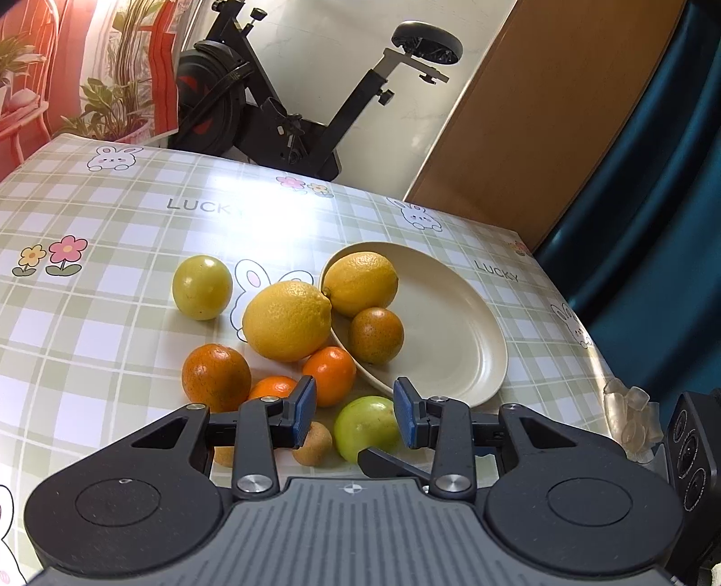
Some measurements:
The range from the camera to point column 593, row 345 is 0.459 m.
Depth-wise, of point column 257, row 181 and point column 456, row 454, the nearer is point column 456, row 454.
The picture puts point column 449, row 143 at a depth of 0.606 m.
